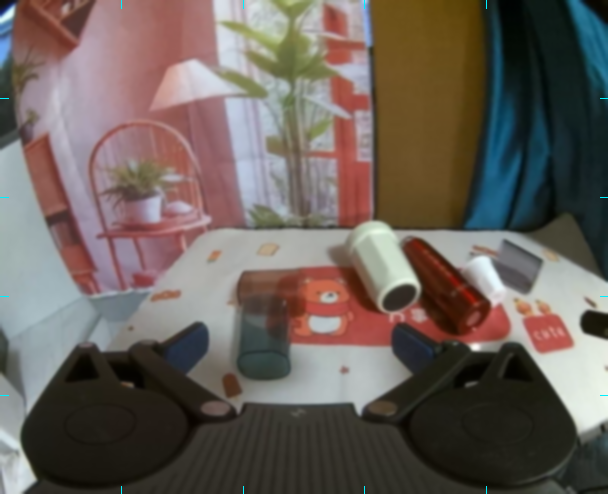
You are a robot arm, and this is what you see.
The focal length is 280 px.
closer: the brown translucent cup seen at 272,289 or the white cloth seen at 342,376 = the white cloth
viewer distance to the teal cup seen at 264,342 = 12.1 inches
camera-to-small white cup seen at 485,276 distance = 14.5 inches
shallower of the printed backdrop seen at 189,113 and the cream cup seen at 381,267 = the cream cup
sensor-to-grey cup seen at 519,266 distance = 15.4 inches
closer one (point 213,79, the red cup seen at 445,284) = the red cup seen at 445,284
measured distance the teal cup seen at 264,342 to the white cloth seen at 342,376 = 4.2 inches
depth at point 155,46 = 21.1 inches
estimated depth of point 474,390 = 2.3 inches
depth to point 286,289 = 15.0 inches
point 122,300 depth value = 40.1 inches
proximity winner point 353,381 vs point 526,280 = point 353,381
